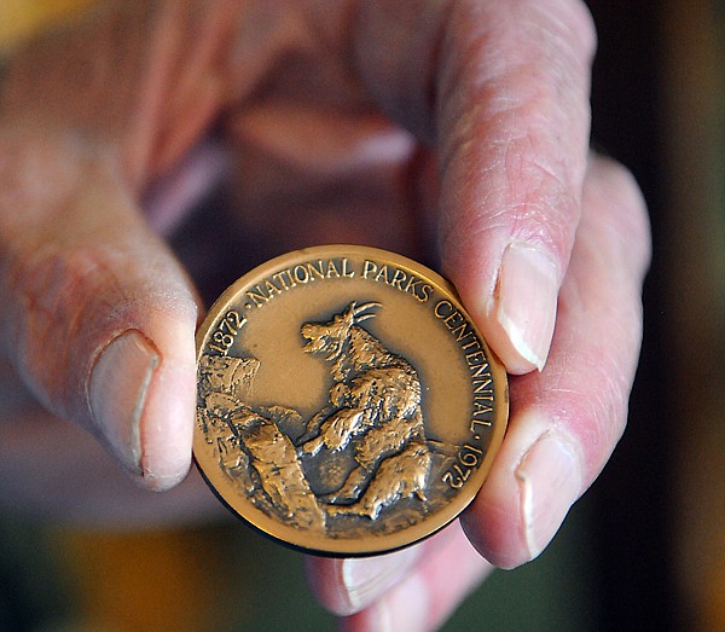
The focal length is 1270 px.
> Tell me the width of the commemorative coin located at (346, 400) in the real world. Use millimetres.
39 mm
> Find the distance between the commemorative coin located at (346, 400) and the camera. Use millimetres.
154 mm
